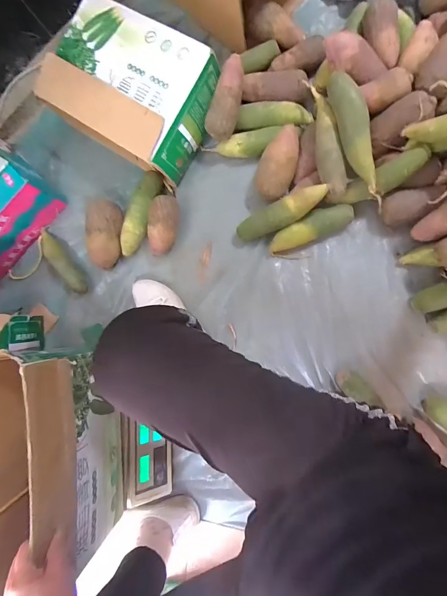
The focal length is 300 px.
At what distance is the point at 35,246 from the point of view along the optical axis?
2.684 feet

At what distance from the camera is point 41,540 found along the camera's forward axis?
392 mm

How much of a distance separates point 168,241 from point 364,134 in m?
0.47

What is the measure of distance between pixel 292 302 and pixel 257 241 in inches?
6.62

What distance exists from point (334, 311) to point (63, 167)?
0.83m

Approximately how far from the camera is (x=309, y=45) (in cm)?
67.4

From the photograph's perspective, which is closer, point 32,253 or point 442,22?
point 442,22

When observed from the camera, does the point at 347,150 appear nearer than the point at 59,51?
Yes

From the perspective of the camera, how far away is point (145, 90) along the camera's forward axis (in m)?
0.64

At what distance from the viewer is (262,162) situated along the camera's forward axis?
0.67 meters

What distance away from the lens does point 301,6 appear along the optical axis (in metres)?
0.75

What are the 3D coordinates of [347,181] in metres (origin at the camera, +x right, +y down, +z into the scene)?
(0.271, -0.254, 0.656)

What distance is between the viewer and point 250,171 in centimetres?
77.5

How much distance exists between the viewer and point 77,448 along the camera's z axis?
1.584 ft

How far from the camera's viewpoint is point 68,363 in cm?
48.1

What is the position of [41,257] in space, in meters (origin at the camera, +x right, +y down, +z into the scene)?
(-0.488, -0.109, 0.806)

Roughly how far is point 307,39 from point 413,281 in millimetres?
594

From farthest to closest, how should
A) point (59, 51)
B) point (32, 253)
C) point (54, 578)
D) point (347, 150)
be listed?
point (32, 253) > point (59, 51) > point (347, 150) > point (54, 578)

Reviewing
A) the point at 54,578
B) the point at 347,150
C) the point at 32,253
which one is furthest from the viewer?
the point at 32,253

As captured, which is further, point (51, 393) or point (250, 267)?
point (250, 267)

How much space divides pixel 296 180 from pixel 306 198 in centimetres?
10.1

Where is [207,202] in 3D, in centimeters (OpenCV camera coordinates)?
(-4.0, -24.2, 76.2)

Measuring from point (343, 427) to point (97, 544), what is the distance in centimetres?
49.6
